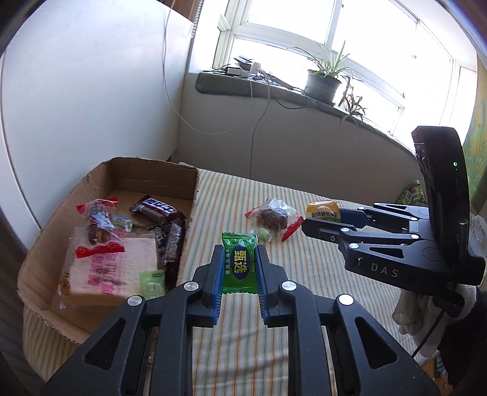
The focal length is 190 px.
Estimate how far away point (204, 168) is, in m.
0.76
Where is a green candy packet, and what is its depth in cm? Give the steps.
Location: (240, 263)
Edge pixels: (239, 233), (239, 292)
Apparent size = 292 - 233 = 59 px
True size ≈ 3.8 cm
Distance from the camera = focal length × true size / apparent size = 190 × 3.8 / 59 = 12.2 cm
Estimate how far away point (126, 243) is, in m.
0.17
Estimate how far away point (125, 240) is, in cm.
17.4
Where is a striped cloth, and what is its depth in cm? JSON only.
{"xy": [304, 274], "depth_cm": 24.3}
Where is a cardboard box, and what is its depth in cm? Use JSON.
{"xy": [185, 176], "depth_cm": 28.7}
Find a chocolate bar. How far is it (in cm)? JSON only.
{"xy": [158, 206], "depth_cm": 24.3}
